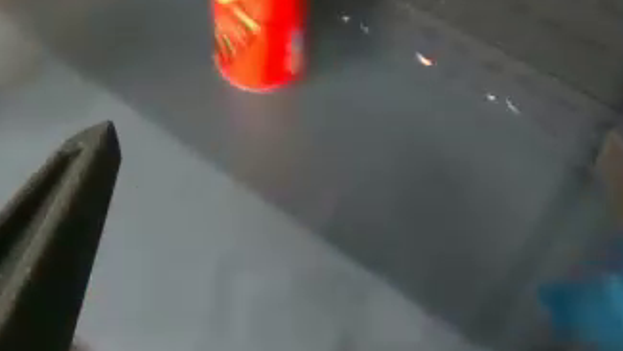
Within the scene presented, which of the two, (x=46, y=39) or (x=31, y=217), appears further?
(x=46, y=39)

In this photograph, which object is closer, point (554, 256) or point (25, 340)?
point (25, 340)

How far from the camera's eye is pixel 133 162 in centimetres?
40.7

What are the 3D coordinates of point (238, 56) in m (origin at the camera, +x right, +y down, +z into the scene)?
(-0.049, -0.081, 0.425)

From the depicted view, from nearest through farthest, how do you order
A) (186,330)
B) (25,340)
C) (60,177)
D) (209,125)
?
(25,340), (60,177), (186,330), (209,125)

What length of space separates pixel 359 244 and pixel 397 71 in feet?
0.492

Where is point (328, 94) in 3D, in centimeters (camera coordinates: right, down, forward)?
(1.2, -5.8, 44.9)

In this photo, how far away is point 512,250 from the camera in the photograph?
387 millimetres

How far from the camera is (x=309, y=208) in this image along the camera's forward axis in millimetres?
394

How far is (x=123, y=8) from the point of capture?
49.0 centimetres

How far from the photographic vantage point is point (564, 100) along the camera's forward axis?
411 millimetres

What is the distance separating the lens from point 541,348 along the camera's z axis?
352 mm

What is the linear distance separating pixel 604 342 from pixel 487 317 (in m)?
0.062

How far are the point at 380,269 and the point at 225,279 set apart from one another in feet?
0.300

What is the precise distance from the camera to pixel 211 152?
41.5 cm

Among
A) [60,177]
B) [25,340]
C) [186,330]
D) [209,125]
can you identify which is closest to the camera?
[25,340]

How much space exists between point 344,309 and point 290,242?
5.3 centimetres

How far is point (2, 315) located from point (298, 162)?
339mm

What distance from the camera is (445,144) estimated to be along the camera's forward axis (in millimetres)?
430

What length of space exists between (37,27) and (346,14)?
0.234 meters

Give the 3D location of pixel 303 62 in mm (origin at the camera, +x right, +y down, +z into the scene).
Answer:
(-5, -81, 446)

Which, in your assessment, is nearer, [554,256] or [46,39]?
[554,256]

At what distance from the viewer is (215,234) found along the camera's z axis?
1.246 ft
